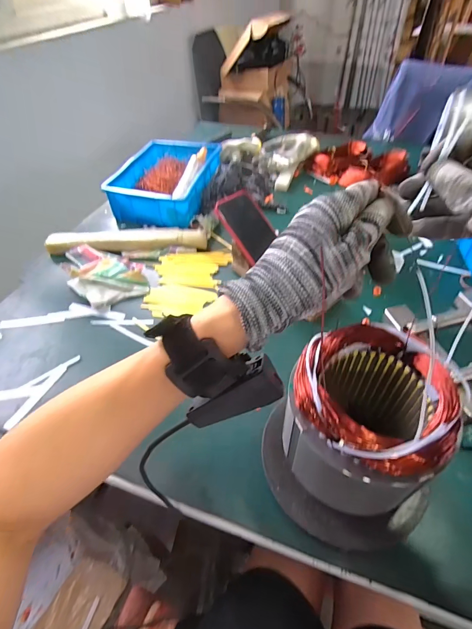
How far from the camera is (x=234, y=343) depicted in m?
0.212

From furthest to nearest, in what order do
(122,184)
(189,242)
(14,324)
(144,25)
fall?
(144,25) → (122,184) → (189,242) → (14,324)

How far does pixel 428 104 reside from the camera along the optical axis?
0.987 metres

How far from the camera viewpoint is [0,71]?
3.419 ft

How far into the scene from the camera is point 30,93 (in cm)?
115.0

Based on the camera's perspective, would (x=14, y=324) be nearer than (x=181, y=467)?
No

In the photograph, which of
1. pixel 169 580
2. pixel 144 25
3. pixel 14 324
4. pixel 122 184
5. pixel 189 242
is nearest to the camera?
pixel 14 324

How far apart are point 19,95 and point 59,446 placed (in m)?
1.342

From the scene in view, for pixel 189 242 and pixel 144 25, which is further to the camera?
pixel 144 25

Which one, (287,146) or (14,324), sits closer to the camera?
(14,324)

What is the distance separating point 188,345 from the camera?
0.685 feet

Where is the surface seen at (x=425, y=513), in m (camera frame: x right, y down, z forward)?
(0.209, 0.220, 0.384)

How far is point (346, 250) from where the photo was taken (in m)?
0.208

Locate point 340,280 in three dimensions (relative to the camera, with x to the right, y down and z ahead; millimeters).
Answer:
(63, -21, 211)

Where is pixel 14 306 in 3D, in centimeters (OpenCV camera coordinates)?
(-40.5, -1.4, 63.5)

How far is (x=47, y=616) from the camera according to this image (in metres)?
0.664

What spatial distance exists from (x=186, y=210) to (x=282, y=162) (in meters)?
0.327

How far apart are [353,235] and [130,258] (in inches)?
22.99

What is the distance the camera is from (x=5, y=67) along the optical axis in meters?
1.051

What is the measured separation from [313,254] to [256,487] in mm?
322

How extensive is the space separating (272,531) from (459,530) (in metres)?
0.206

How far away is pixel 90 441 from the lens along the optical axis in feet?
0.748

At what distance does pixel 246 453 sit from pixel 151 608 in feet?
1.017
